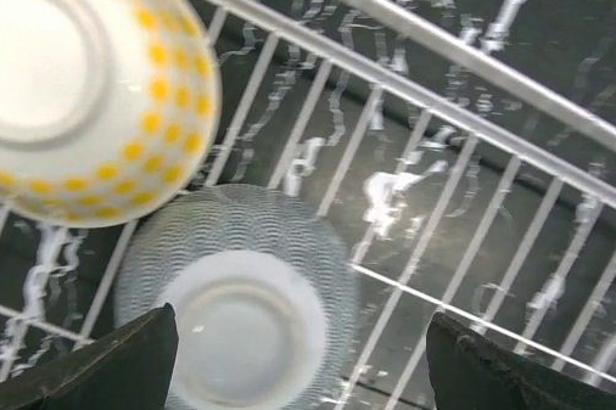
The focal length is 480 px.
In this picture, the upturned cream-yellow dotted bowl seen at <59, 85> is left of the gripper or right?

left

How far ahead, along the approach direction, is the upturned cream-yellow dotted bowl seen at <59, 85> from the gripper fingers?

approximately 0.063 m

